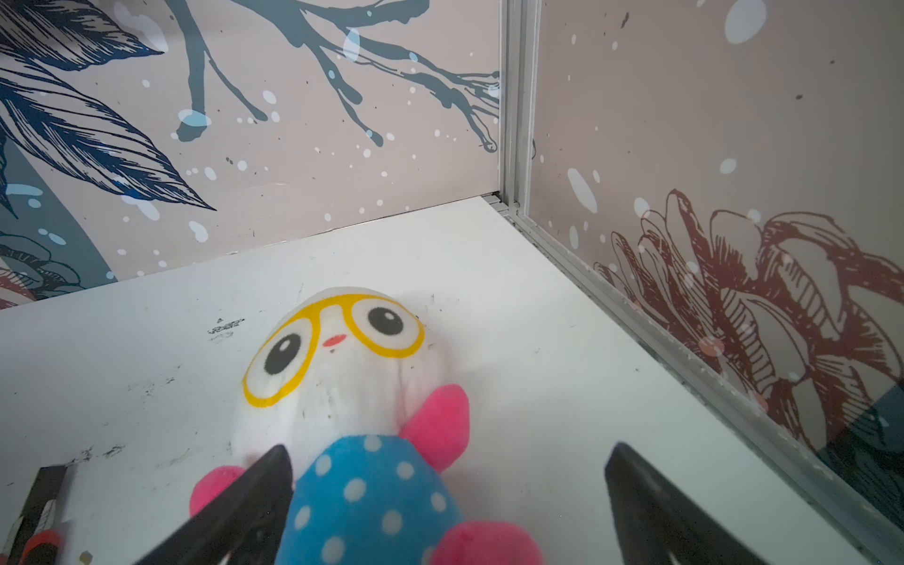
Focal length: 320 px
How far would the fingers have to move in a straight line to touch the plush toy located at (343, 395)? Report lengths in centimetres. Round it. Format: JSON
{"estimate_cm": 7}
